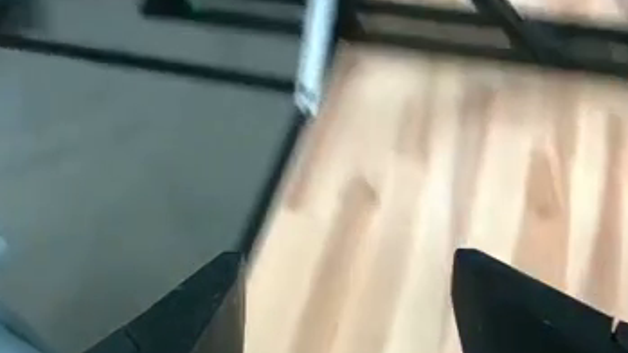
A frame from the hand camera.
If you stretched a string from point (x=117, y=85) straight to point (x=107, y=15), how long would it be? Somewhere around 0.40 meters.
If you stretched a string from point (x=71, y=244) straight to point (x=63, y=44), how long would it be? Somewhere around 0.88 meters.
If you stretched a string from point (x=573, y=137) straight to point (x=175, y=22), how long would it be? Somewhere around 0.51 meters.
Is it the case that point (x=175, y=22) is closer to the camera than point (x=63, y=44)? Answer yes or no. Yes
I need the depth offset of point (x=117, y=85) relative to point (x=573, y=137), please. Just about 1.36 meters.
